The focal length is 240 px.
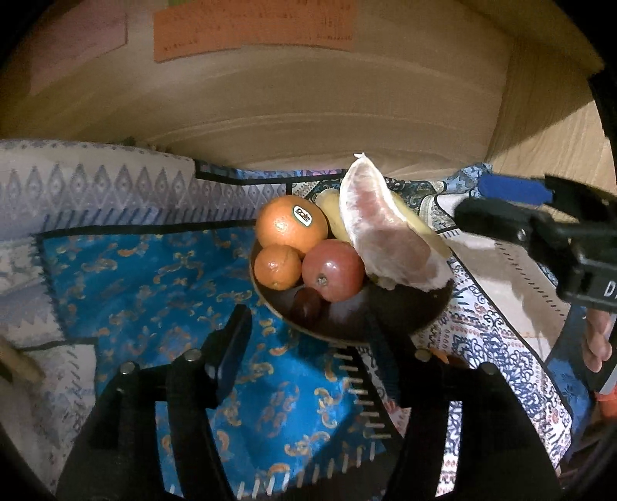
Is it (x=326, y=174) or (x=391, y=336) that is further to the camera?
(x=326, y=174)

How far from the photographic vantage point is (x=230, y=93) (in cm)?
19.0

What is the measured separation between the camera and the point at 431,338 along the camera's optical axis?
0.175 metres

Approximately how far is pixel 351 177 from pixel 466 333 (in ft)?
0.569

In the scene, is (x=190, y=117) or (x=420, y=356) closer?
(x=420, y=356)

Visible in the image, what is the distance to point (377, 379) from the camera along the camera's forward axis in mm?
154

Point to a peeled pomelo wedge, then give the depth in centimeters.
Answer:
[386,235], 16.1 centimeters

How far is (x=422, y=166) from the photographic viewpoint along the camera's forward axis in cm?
32.7

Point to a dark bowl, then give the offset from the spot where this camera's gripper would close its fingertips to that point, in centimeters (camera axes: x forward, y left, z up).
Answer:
(409,308), offset (5.1, -8.5, -1.6)

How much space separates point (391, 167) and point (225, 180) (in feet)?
0.753

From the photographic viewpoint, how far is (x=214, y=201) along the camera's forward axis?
21.2 centimetres

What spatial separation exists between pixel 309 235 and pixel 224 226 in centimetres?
9.0

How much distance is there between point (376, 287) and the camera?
0.205 metres

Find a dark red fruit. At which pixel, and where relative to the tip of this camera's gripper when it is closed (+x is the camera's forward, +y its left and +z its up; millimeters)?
(307, 306), offset (34, 1, -6)

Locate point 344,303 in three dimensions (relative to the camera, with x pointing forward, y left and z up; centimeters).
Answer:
(19.1, -3.0, -4.5)

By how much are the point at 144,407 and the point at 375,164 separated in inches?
13.24

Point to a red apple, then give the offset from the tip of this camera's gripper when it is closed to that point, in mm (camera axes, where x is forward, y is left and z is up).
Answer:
(334, 270), offset (40, -19, 19)

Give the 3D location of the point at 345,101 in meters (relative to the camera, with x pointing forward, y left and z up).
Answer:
(0.230, -0.041, 0.166)

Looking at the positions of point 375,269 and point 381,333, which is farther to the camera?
point 375,269

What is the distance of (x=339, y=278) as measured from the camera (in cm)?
17.1

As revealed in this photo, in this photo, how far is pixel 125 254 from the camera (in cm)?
13.9
